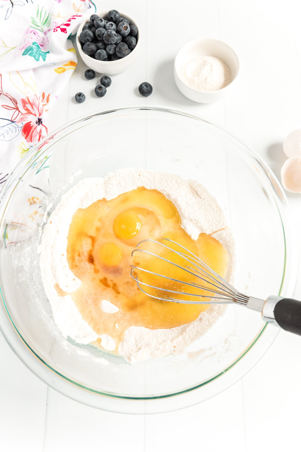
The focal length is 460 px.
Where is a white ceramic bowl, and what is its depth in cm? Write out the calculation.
Pixel: (206, 50)
Edges: (191, 100), (218, 39)
Span in the image = √((218 - 191)² + (100 - 39)²) = 67 px
Actual span ≈ 7.7 cm
Depth = focal length × actual span / span in the image = 460 × 7.7 / 67 = 52.9 cm
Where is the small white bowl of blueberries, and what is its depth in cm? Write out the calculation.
Pixel: (108, 42)
Edges: (79, 53), (138, 30)
Span in the image = √((138 - 79)² + (53 - 30)²) = 63 px
Actual span ≈ 7.3 cm
Depth = focal length × actual span / span in the image = 460 × 7.3 / 63 = 53.3 cm
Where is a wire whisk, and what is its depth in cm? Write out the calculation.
Pixel: (195, 271)
Edges: (132, 255), (247, 301)
Span in the image = √((247 - 132)² + (301 - 255)²) = 124 px
Actual span ≈ 12.8 cm
Depth = focal length × actual span / span in the image = 460 × 12.8 / 124 = 47.5 cm
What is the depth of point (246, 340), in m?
0.455
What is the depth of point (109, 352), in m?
0.475
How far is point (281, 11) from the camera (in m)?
0.596
